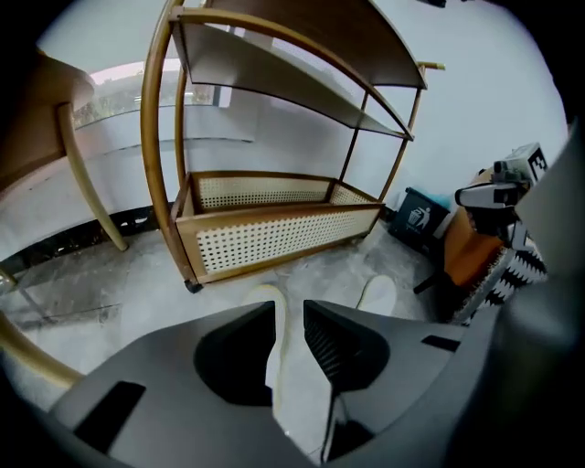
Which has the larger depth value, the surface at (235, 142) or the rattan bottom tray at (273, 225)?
Farther: the surface at (235, 142)
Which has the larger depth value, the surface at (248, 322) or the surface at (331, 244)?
Farther: the surface at (331, 244)
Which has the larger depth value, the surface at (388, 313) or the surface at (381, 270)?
Farther: the surface at (381, 270)
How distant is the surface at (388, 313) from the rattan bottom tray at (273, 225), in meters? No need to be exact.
Around 0.39 metres.
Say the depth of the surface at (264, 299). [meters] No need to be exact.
Roughly 0.30 metres.
